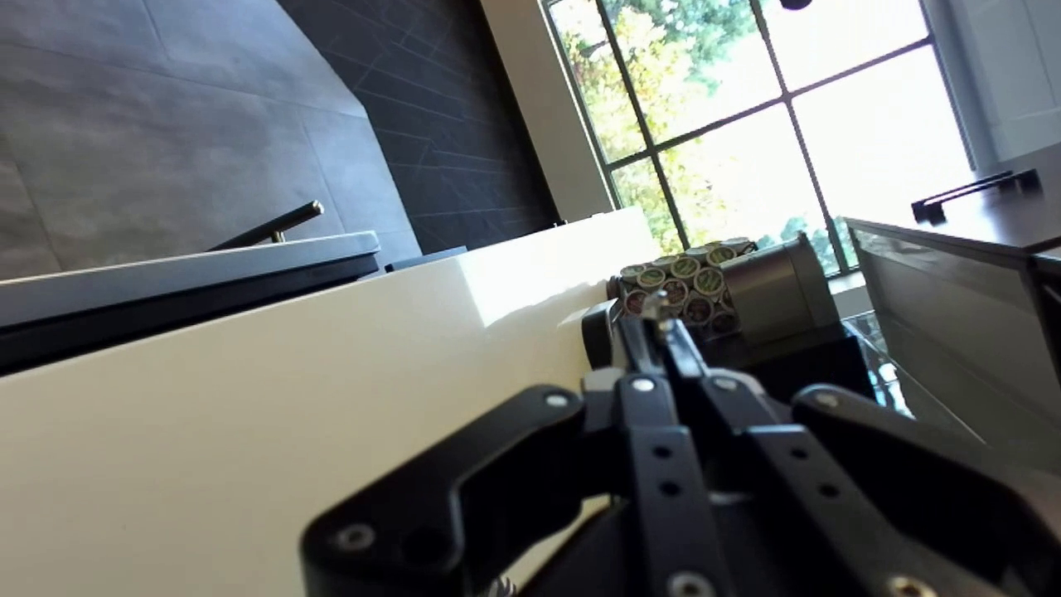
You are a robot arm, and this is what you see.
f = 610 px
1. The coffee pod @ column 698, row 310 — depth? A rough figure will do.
1022 millimeters
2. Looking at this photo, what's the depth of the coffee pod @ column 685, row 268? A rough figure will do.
1040 millimeters
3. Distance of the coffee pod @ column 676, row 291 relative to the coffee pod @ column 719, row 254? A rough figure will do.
96 millimeters
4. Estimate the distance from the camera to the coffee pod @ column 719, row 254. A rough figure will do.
1035 millimeters
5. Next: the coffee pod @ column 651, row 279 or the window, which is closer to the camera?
the coffee pod
